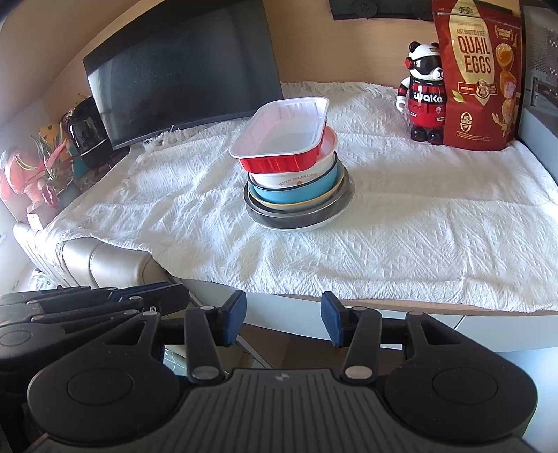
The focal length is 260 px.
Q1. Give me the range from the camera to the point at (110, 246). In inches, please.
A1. It's roughly 17.3 in from the lens.

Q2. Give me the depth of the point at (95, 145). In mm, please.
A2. Its depth is about 812 mm.

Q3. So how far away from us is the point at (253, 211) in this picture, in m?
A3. Depth: 0.399 m.

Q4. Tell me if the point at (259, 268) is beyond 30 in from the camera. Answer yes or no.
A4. No.

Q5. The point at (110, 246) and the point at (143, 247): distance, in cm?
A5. It comes to 11.1 cm.

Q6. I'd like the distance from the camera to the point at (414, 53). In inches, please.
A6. It's 15.7 in away.

